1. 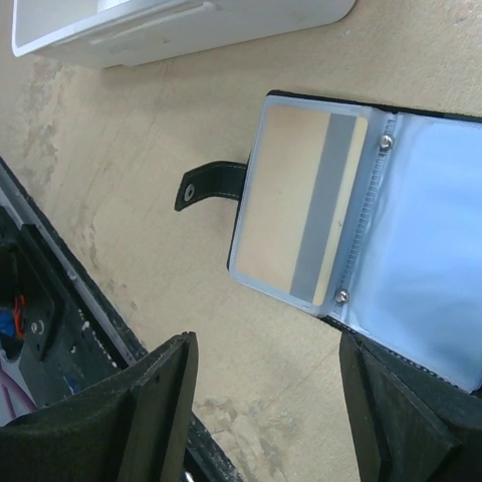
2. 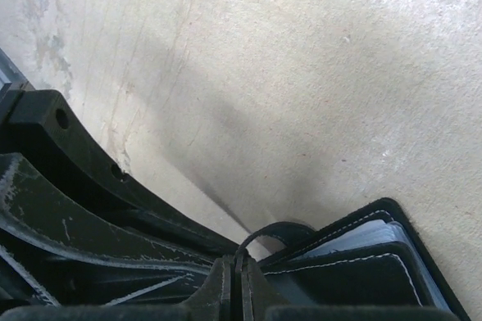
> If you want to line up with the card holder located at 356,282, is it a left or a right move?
right
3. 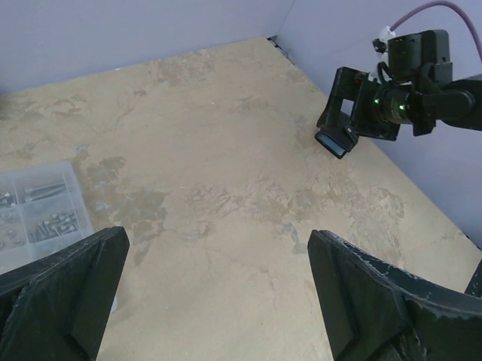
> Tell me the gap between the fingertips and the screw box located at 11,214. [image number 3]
0.328 m
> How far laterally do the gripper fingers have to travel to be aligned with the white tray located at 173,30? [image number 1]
left: 0.051 m
